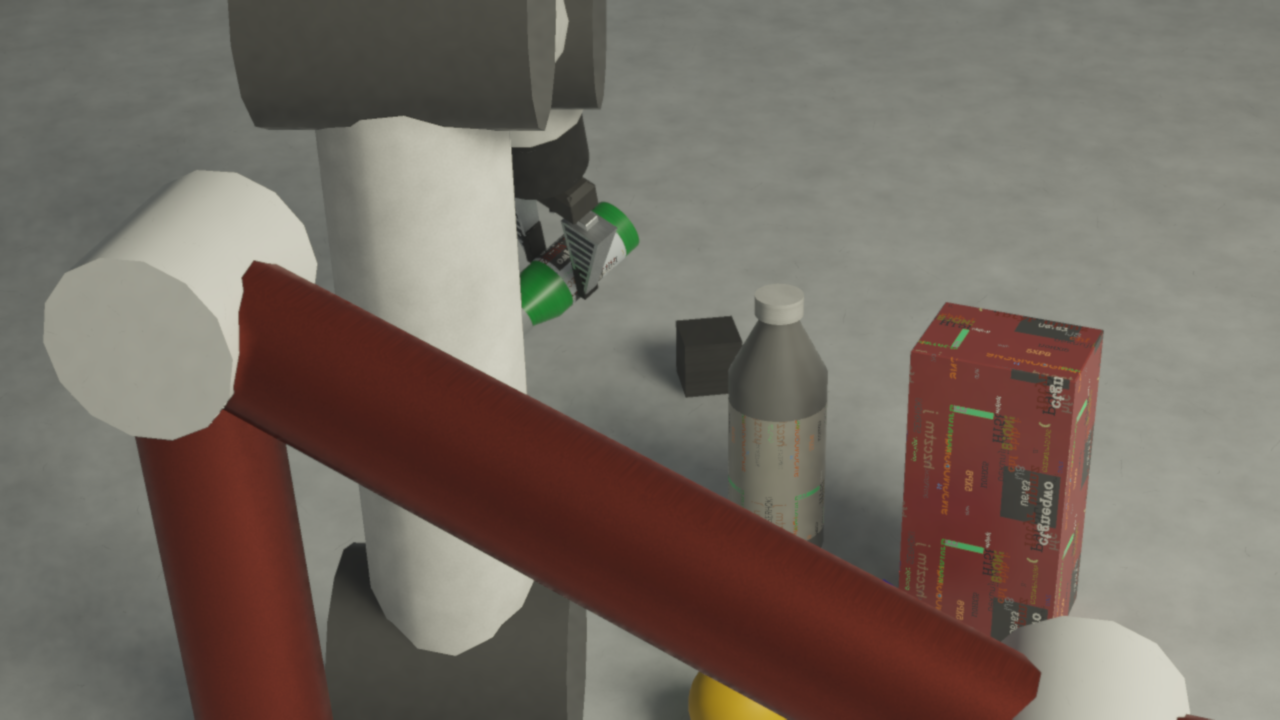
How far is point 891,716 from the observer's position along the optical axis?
0.509m

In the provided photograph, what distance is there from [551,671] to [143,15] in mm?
1524

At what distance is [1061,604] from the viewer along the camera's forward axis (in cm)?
118.3

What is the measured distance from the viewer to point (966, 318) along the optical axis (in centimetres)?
115.7

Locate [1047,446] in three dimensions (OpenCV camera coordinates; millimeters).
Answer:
(228, 48, 1114)

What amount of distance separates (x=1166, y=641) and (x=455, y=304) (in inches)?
21.99

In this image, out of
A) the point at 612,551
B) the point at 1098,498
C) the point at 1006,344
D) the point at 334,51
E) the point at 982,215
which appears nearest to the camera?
the point at 612,551

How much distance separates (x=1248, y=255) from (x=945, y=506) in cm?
61.8

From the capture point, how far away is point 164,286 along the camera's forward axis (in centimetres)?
55.0

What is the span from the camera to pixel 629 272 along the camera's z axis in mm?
1650

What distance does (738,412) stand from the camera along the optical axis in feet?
4.037

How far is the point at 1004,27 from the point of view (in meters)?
2.169

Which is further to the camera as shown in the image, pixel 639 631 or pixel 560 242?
pixel 560 242

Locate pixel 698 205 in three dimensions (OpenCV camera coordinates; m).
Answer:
(0.052, -0.137, 1.767)

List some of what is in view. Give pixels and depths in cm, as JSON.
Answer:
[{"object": "box", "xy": [998, 466], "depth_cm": 113.3}]

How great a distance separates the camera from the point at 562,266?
1.444m

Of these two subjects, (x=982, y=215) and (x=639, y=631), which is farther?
(x=982, y=215)

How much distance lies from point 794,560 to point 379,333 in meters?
0.135
